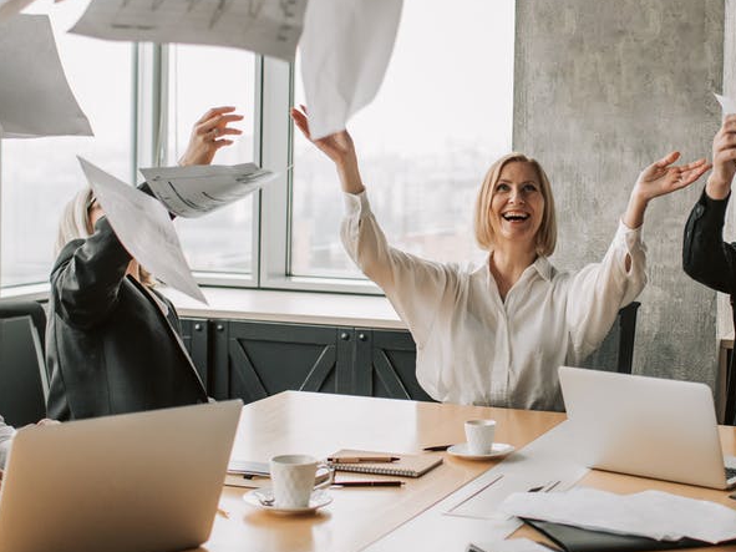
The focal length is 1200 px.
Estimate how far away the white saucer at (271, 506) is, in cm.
202.5
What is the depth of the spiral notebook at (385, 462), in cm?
230.1
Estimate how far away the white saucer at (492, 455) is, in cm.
240.0
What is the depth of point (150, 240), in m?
1.349
